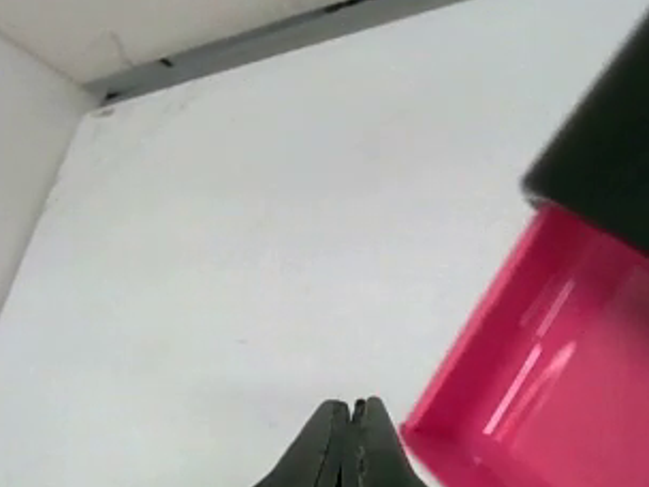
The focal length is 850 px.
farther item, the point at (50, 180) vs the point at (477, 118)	The point at (50, 180).
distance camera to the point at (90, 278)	32.0 inches.
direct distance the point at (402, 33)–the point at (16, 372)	19.1 inches.
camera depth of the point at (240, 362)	24.1 inches.
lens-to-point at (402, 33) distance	26.2 inches.
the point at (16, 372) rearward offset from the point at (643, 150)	22.7 inches.
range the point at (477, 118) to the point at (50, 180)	22.5 inches.
